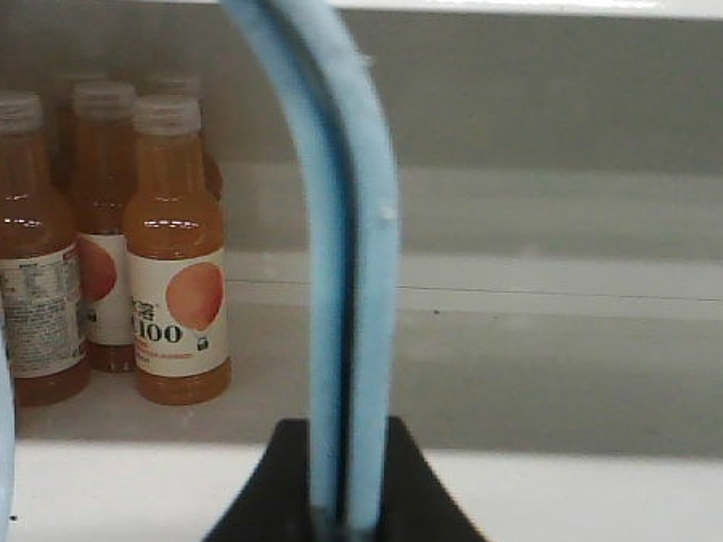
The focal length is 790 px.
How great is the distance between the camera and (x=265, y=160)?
23.16 inches

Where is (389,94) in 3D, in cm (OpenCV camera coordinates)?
(2.1, -13.0, 58.3)

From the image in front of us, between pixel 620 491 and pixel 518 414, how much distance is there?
0.086 m

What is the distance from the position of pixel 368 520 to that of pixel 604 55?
0.568 metres

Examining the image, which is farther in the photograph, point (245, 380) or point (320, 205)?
point (245, 380)

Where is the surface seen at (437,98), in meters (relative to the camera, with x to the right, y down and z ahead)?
(0.057, -0.129, 0.594)

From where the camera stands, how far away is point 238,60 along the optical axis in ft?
1.837

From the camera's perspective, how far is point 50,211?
467 millimetres

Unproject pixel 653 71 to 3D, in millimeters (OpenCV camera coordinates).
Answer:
(218, -149, 602)

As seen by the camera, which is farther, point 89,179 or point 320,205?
point 89,179

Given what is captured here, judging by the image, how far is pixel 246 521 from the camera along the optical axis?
83 mm

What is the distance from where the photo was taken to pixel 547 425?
515 millimetres

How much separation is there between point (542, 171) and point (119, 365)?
1.156 ft

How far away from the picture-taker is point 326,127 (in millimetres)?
86

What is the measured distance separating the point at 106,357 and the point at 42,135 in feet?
0.528

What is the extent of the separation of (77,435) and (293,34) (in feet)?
1.482

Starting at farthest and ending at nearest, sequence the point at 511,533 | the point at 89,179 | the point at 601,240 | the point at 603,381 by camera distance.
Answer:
the point at 601,240 > the point at 603,381 > the point at 89,179 > the point at 511,533

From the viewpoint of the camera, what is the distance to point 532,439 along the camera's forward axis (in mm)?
499

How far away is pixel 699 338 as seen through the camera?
0.615 metres

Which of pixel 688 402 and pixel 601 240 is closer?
pixel 688 402

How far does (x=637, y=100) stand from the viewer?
61.1cm

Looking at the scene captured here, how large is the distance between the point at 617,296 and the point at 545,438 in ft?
0.685

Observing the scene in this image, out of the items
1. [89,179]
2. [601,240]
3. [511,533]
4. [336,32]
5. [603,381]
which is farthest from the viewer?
[601,240]
